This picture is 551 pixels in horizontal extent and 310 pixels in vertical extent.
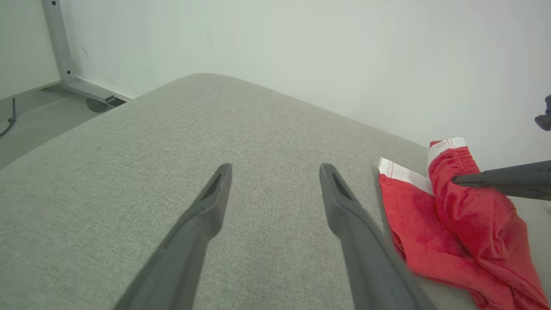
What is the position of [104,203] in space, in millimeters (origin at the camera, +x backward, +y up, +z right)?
(-180, -41, -144)

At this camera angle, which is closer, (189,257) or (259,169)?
(189,257)

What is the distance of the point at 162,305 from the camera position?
0.171ft

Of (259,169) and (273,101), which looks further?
(273,101)

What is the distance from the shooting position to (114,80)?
724mm

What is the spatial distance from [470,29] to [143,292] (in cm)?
70.3

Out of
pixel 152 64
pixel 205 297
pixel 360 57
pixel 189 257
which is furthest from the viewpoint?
pixel 152 64

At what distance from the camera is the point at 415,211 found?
0.783 ft

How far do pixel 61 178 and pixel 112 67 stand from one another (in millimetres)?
701

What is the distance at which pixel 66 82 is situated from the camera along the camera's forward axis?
693 millimetres

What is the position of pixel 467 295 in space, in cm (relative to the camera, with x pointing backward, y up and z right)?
(-19.2, -12.6, 17.2)

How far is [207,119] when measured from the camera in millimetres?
299

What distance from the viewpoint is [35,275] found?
13.2 centimetres

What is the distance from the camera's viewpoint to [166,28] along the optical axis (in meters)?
0.601

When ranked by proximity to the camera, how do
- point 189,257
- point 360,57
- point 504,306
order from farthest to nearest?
point 360,57, point 504,306, point 189,257

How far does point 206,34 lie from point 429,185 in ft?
2.042

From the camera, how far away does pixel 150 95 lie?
0.340m

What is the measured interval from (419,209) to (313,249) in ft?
0.452

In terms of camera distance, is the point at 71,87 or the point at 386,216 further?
the point at 71,87

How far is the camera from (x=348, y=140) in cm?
34.4

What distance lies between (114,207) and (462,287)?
0.305 meters

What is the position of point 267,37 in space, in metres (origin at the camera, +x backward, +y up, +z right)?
(-0.565, 0.309, -0.021)

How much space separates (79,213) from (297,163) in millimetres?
211
